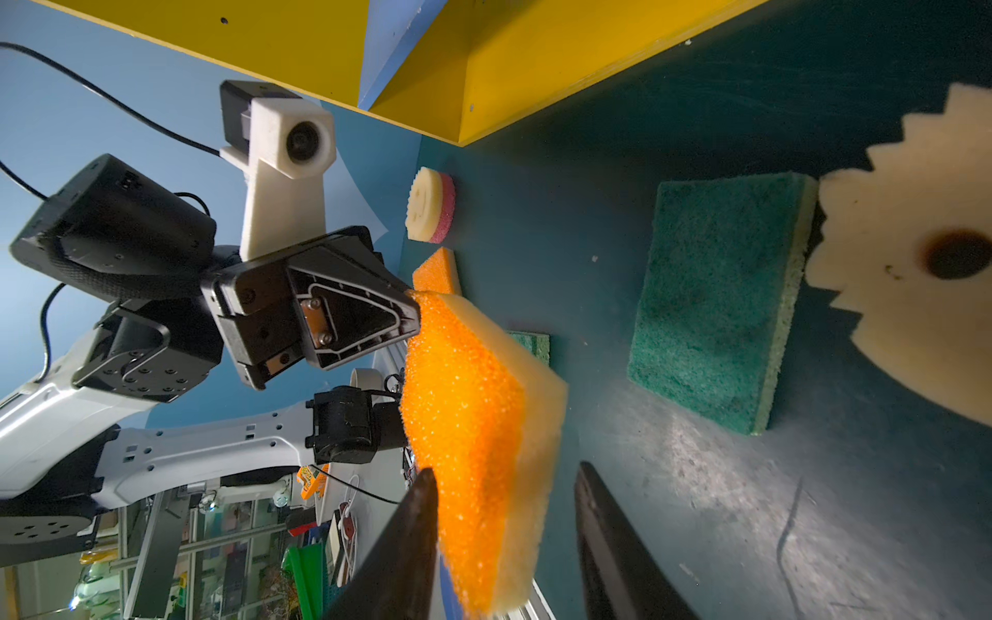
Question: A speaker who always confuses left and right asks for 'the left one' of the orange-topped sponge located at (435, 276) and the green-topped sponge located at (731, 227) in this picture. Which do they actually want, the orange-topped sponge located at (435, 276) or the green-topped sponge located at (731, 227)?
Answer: the green-topped sponge

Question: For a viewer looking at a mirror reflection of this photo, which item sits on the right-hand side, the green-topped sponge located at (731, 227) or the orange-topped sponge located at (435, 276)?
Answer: the orange-topped sponge

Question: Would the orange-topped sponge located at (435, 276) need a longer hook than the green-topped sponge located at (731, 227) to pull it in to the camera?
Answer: yes

